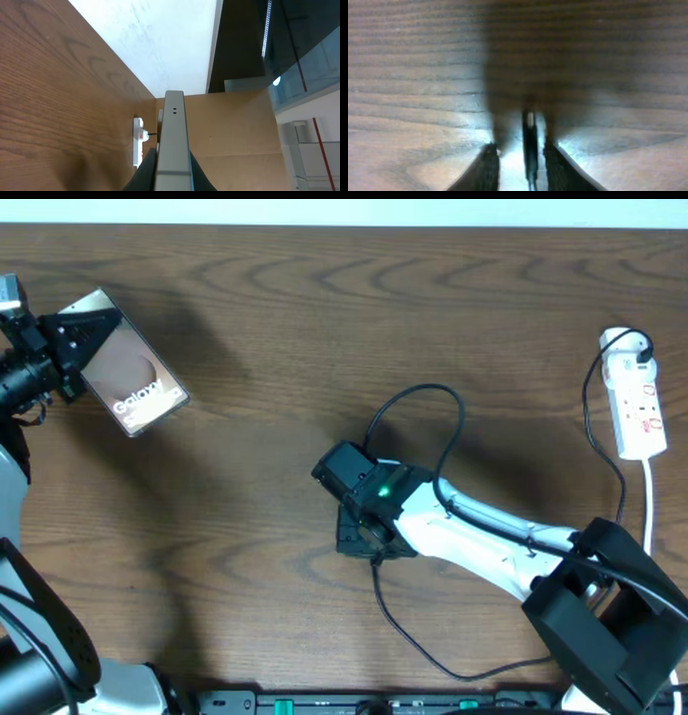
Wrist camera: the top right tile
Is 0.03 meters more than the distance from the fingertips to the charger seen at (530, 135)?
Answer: yep
